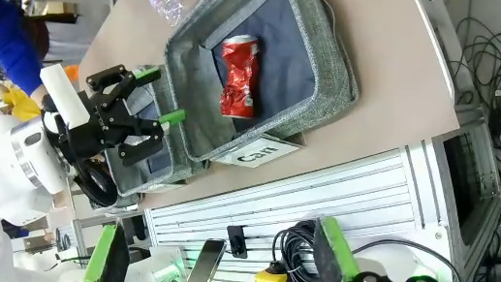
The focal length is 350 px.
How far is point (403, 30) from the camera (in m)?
0.34
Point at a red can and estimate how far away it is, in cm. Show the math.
Pixel: (240, 48)
Edge pixels: (238, 117), (241, 36)
Span in the image = √((241 - 238)² + (117 - 36)²) = 81 px
True span ≈ 12.1 cm
Depth = focal length · true span / span in the image = 350 · 12.1 / 81 = 52.3 cm
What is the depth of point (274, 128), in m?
0.42
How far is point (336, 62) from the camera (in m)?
0.37
